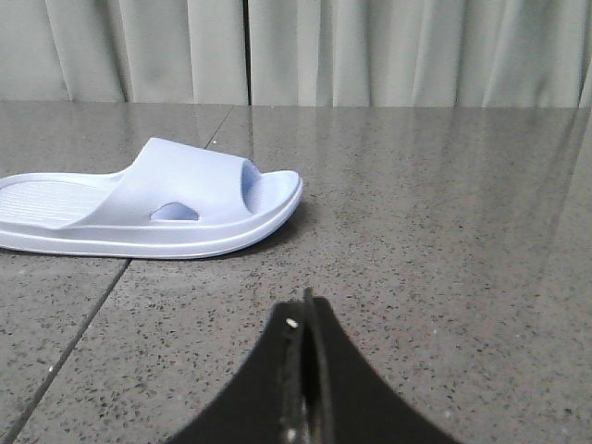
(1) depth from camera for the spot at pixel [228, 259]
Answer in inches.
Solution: 12.2 inches
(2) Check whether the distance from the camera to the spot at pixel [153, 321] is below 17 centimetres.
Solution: no
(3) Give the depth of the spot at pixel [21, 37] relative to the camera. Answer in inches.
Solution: 27.9 inches
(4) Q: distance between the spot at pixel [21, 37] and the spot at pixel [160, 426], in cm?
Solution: 72.7 centimetres
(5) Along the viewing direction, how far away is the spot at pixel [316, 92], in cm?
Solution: 71.7 centimetres
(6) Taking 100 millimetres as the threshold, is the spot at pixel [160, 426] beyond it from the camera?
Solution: yes
